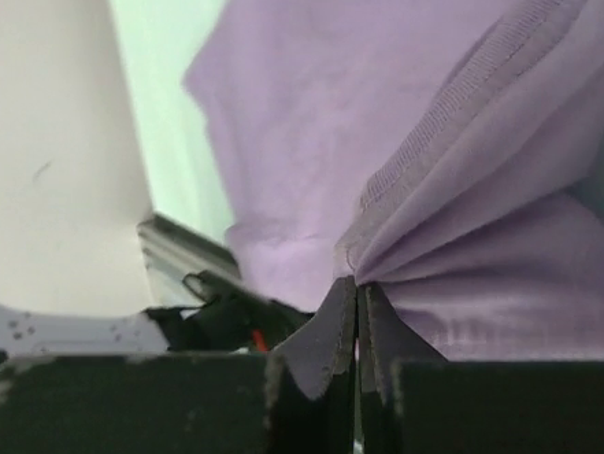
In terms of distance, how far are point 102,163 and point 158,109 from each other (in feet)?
0.44

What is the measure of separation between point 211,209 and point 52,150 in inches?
10.00

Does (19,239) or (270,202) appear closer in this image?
(270,202)

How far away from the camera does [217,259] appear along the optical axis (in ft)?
2.40

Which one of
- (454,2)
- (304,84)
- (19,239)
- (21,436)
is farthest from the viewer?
(19,239)

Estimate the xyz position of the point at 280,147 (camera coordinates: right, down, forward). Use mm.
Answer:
(-20, -77, 509)

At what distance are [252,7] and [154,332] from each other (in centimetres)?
32.3

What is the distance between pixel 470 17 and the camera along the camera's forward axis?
30.0 centimetres

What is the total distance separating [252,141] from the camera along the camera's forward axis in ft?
1.81

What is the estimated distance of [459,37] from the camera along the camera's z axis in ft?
1.02

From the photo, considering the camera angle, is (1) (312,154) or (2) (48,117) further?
(2) (48,117)

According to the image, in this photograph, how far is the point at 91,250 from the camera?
0.84 m

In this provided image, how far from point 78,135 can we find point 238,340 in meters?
0.40

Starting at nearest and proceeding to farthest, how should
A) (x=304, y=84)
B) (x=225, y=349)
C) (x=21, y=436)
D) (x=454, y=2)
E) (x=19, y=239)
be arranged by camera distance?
1. (x=21, y=436)
2. (x=454, y=2)
3. (x=304, y=84)
4. (x=225, y=349)
5. (x=19, y=239)

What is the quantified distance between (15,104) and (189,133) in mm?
245

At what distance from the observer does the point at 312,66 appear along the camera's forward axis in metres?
0.44

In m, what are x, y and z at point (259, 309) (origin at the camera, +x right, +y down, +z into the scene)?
(-0.050, 0.100, 0.646)

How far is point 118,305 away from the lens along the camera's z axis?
890 millimetres

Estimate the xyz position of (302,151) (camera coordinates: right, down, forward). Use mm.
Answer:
(1, -70, 484)

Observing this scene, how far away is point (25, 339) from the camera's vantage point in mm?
378

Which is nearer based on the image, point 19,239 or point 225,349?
point 225,349

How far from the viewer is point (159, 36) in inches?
26.79

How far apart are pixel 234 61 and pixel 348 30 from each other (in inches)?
6.94
